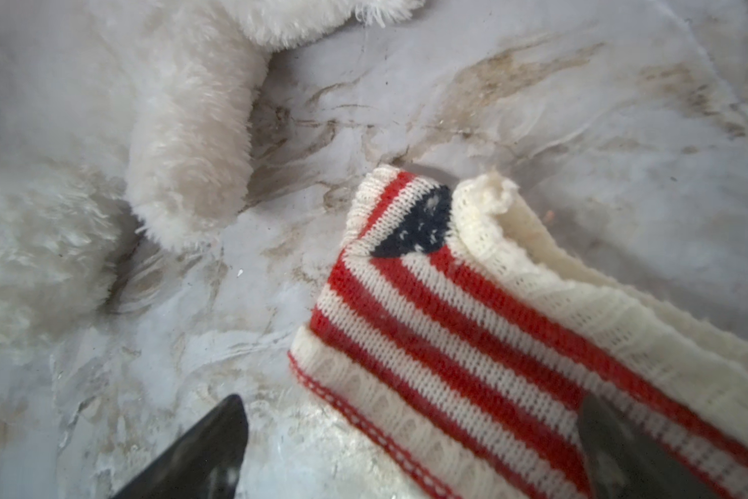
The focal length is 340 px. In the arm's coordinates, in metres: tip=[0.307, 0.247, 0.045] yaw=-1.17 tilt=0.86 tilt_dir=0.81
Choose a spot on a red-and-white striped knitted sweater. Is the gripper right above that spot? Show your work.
Red-and-white striped knitted sweater: at (467, 331)
Going straight down, the gripper lands at: (432, 399)
Gap right in the picture ≈ 0.012 m
Gap up in the picture ≈ 0.021 m
Picture right, in the arm's axes = (cos(yaw), sin(yaw)) = (cos(-1.17), sin(-1.17)) = (0.390, -0.921)
Picture up, in the arm's axes = (-sin(yaw), cos(yaw)) = (0.921, 0.390)
Move = gap right * picture right + gap up * picture up = 0.012 * (0.390, -0.921) + 0.021 * (0.921, 0.390) = (0.024, -0.003) m
New position = tip + move = (0.307, 0.247) + (0.024, -0.003) = (0.331, 0.244) m
Distance to move = sqrt(0.024^2 + (-0.003)^2) = 0.024 m
Lined up (within 0.02 m)? 0.024 >= 0.02, so no
